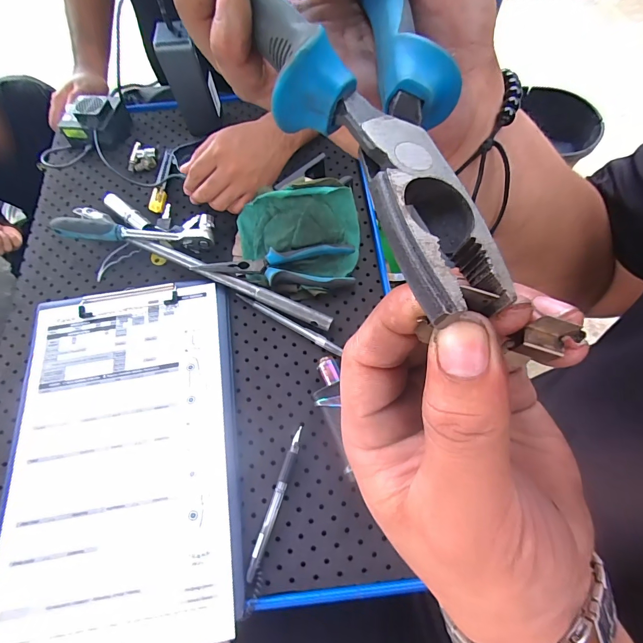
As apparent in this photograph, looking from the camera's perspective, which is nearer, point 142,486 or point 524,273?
point 524,273

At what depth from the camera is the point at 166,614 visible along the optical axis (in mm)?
312

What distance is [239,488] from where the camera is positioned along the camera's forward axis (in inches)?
14.28

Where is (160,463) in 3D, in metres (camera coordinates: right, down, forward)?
(-0.162, 0.142, 0.367)

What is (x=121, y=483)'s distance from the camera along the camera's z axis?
14.15 inches

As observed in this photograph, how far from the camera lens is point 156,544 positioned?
13.22 inches

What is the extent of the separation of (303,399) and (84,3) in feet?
2.491

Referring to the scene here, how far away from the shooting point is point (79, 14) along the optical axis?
24.13 inches

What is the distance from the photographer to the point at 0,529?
1.144ft

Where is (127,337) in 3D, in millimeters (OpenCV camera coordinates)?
(-226, 19, 426)

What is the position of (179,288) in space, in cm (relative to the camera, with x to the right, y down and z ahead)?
(-17.3, -4.0, 44.5)

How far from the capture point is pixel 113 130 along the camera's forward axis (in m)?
0.547

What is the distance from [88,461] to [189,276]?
22.7 centimetres

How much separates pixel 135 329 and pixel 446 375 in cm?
41.5

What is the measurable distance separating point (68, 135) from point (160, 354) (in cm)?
38.3

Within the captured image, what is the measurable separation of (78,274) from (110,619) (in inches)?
14.80

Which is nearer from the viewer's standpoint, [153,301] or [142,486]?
[142,486]

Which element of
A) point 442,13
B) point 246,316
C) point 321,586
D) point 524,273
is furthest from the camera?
point 246,316

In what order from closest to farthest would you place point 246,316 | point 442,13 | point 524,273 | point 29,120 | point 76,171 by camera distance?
1. point 442,13
2. point 524,273
3. point 246,316
4. point 76,171
5. point 29,120

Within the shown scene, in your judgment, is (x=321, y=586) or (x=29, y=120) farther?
(x=29, y=120)

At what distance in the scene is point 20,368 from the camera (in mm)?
419

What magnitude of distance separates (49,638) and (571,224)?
509 mm

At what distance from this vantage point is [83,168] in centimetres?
54.3
